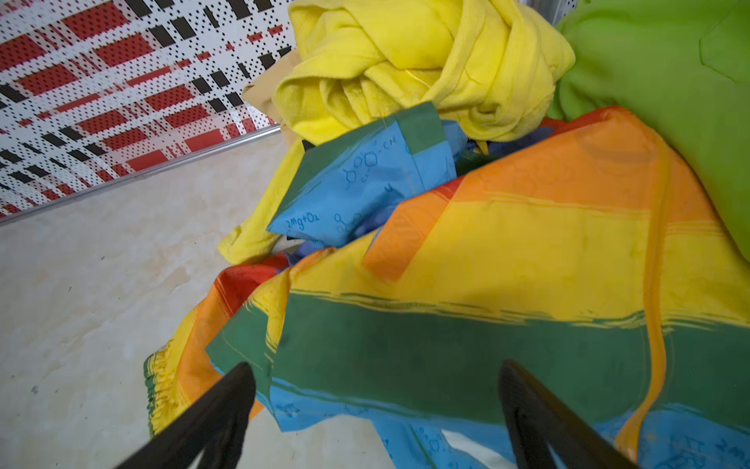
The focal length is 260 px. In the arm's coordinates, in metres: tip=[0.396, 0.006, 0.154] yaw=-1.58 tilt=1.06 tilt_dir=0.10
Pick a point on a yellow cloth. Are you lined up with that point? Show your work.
Yellow cloth: pixel (475, 56)
Going straight down, the gripper lands at: (398, 391)
Gap right in the image ~ 0.066 m
Gap up in the image ~ 0.168 m
Image right, in the arm's axes = (cos(yaw), sin(yaw)) = (cos(-1.58), sin(-1.58)) = (-0.009, -1.000)
Image up, in the arm's axes = (-sin(yaw), cos(yaw)) = (1.000, -0.009)
Move = gap right * image right + gap up * image up = 0.066 * (-0.009, -1.000) + 0.168 * (1.000, -0.009) = (0.167, -0.068) m
Target = tip + move = (0.396, 0.006) + (0.167, -0.068) = (0.563, -0.062) m
Distance to move = sqrt(0.167**2 + (-0.068)**2) = 0.180 m
Lined up (within 0.02 m)? 0.180 >= 0.02, so no
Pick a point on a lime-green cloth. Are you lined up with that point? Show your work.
Lime-green cloth: pixel (662, 54)
Going straight down, the gripper lands at: (398, 391)
Gap right in the image ~ 0.206 m
Gap up in the image ~ 0.191 m
Image right, in the arm's axes = (cos(yaw), sin(yaw)) = (cos(-1.58), sin(-1.58)) = (-0.009, -1.000)
Image up, in the arm's axes = (-sin(yaw), cos(yaw)) = (1.000, -0.009)
Move = gap right * image right + gap up * image up = 0.206 * (-0.009, -1.000) + 0.191 * (1.000, -0.009) = (0.189, -0.208) m
Target = tip + move = (0.396, 0.006) + (0.189, -0.208) = (0.585, -0.202) m
Distance to move = sqrt(0.189**2 + (-0.208)**2) = 0.281 m
Lined up (within 0.02 m)? 0.281 >= 0.02, so no
